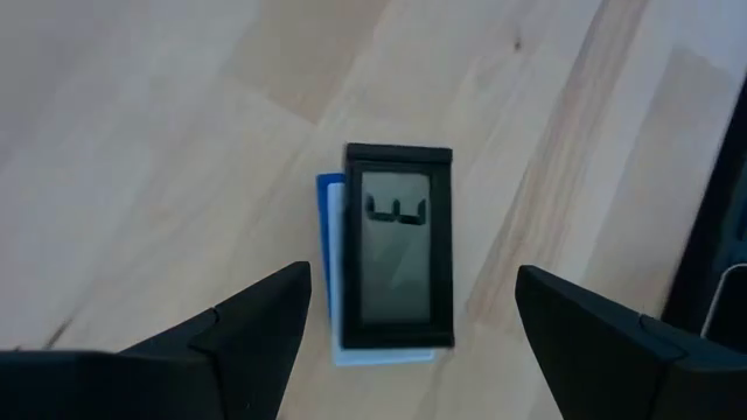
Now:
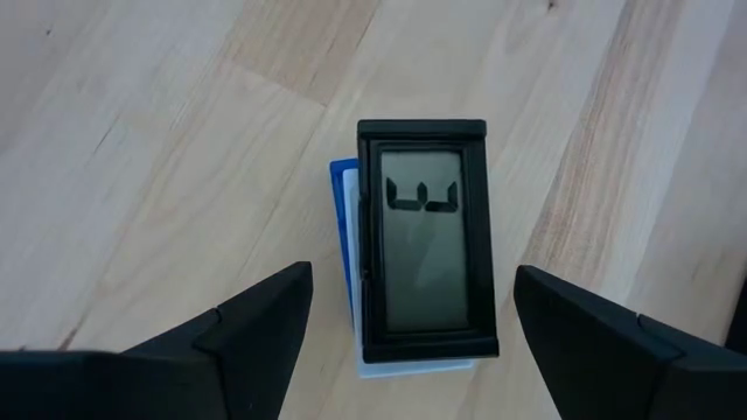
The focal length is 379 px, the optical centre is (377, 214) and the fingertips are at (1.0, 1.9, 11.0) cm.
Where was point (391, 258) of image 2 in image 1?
[367, 262]
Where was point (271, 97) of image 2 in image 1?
[265, 113]
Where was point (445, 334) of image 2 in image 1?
[411, 327]
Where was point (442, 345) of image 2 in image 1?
[408, 334]
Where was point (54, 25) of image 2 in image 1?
[64, 40]
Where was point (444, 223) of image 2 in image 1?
[413, 234]
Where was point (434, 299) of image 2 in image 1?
[403, 297]
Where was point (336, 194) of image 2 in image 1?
[321, 204]
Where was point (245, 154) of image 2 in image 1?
[239, 164]
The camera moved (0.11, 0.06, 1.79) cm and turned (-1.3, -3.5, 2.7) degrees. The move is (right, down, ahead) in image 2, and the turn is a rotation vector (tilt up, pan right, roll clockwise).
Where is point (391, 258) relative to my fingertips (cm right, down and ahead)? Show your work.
Match in image 1: (367, 262)
Lens distortion: small
Corrected for the turn = (367, 262) rotated by (1.3, 3.5, -2.7) degrees = (392, 253)
Disparity in y = 253 - 258 = -5 px, too small to triangulate
Estimated depth ≈ 10.0 cm
Right of the camera = (x - centre x) · depth / focal length = (391 - 377) · 10.0 / 379 = 0.4 cm
Down from the camera = (y - centre y) · depth / focal length = (258 - 214) · 10.0 / 379 = 1.2 cm
Offset = (right, down, depth) - fingertips = (0.4, 1.2, 10.0) - (1.0, 1.9, 11.0) = (-0.6, -0.7, -1.0) cm
Between the fingers? maybe
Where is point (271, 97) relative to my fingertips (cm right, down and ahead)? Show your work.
Match in image 1: (265, 113)
Lens distortion: small, but there's too little parallax to triangulate reliably
Estimated depth ≈ 14.7 cm
Right of the camera = (x - centre x) · depth / focal length = (271 - 377) · 14.7 / 379 = -4.1 cm
Down from the camera = (y - centre y) · depth / focal length = (97 - 214) · 14.7 / 379 = -4.5 cm
Offset = (right, down, depth) - fingertips = (-4.1, -4.5, 14.7) - (1.0, 1.9, 11.0) = (-5.1, -6.4, 3.7) cm
Between the fingers? no
